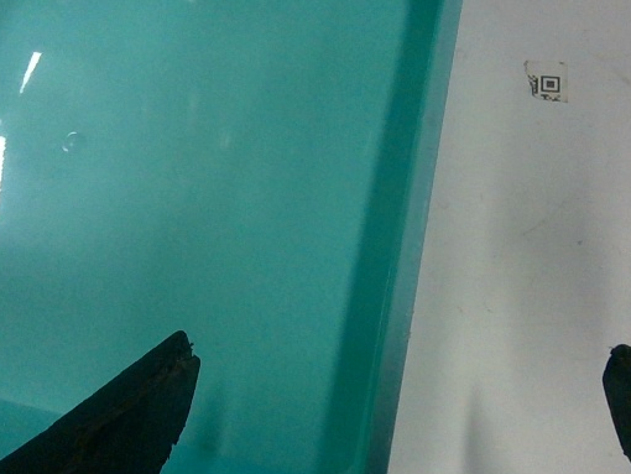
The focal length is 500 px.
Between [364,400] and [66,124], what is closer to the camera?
[364,400]

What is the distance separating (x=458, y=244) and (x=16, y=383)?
0.585 ft

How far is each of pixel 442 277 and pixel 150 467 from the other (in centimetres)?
12.7

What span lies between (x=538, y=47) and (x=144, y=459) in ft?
0.707

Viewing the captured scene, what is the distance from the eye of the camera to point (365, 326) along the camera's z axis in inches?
7.26

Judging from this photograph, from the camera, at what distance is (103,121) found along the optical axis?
0.230 m

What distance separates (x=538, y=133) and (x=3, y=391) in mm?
235

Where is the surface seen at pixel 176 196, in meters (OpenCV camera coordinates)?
(-0.058, -0.017, 0.213)

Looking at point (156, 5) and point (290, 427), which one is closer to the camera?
point (290, 427)

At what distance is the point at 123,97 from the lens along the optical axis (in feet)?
0.764

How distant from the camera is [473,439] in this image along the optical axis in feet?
0.546

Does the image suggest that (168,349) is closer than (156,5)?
Yes

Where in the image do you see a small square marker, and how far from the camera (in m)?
[549,84], 0.204 m

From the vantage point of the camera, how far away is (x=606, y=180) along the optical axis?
0.188 meters

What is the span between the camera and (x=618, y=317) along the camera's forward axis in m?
0.172

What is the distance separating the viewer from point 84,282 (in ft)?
0.680

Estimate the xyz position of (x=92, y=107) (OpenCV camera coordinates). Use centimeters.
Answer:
(-10.2, -5.9, 23.4)

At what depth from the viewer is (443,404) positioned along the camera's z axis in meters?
0.171
